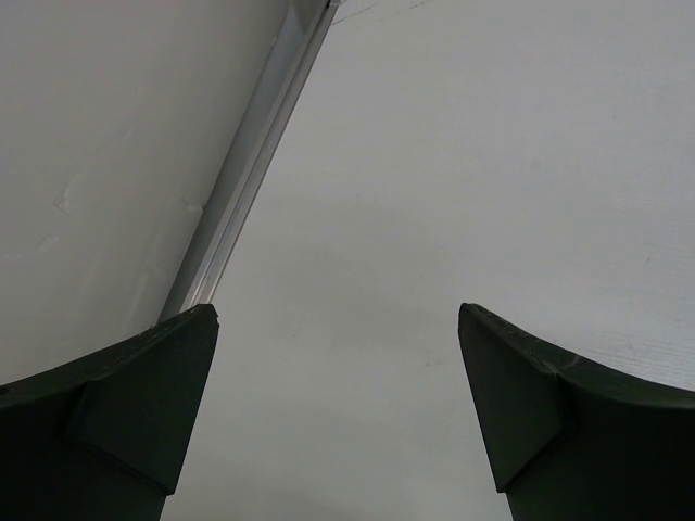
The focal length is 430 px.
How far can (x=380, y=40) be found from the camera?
18.22 inches

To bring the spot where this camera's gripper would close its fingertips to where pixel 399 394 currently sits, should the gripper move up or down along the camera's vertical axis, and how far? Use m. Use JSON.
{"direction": "down", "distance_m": 0.077}

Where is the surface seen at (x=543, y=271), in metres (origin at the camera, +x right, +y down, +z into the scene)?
(0.147, 0.004, 0.322)

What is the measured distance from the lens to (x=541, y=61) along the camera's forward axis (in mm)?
403

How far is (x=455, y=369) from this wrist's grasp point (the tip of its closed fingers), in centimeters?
18.8

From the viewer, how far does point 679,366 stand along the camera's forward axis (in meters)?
0.277

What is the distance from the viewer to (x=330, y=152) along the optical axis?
1.363 ft

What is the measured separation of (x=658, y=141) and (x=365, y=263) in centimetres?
26.0

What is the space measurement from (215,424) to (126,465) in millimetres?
261

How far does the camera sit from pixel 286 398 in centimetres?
32.7

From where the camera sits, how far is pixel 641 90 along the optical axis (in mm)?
366

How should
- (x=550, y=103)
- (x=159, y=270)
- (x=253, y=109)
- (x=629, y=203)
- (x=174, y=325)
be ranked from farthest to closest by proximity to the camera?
(x=253, y=109), (x=159, y=270), (x=550, y=103), (x=629, y=203), (x=174, y=325)

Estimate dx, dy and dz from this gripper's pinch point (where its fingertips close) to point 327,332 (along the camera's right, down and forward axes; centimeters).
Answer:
(-1.3, 3.7, 19.2)

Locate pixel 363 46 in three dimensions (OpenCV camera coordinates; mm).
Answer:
(14, -243, 466)

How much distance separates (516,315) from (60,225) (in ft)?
1.160

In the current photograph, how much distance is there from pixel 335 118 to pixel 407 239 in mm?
161

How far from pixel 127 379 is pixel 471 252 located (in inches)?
11.48

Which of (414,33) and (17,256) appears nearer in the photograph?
(17,256)

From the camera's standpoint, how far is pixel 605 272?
31.1 centimetres

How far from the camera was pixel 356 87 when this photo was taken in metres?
0.443

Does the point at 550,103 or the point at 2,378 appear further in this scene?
the point at 550,103

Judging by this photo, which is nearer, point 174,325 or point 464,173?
point 174,325

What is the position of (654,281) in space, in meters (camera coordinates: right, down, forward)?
(0.217, 0.011, 0.301)

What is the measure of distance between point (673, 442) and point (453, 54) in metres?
0.454

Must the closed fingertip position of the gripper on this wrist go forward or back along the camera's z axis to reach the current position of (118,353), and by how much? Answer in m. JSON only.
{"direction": "back", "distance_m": 0.052}

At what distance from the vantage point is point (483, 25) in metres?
0.438

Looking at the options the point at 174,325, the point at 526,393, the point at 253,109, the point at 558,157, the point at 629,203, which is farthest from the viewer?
the point at 253,109
